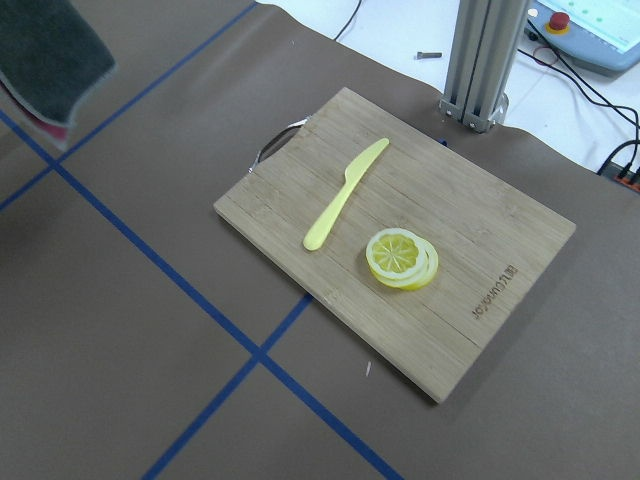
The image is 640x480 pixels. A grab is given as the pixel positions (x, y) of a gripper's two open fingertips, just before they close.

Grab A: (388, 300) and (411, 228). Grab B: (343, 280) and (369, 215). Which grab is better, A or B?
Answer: A

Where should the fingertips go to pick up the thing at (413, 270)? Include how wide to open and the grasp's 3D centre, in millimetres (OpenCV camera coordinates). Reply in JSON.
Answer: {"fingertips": [[358, 258], [445, 268]], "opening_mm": 90, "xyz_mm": [84, 26, 485]}

